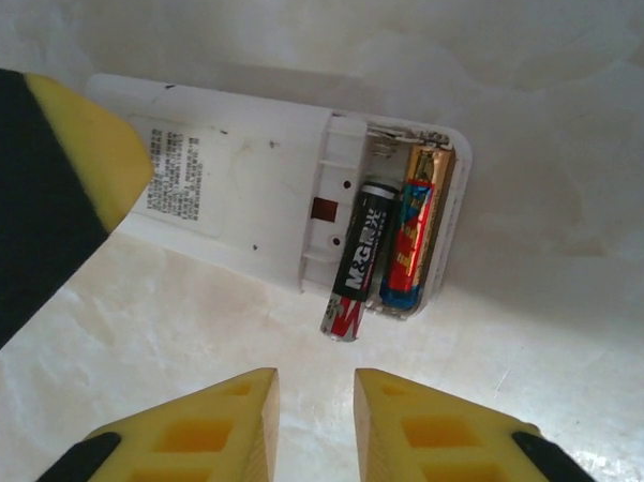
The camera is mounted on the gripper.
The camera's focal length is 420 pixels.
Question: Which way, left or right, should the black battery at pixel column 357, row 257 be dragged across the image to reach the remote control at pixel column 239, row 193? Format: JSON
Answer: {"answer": "left"}

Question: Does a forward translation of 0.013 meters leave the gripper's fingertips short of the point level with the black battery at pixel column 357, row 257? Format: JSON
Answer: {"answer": true}

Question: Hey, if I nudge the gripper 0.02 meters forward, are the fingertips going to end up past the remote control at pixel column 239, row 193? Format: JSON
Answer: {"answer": false}

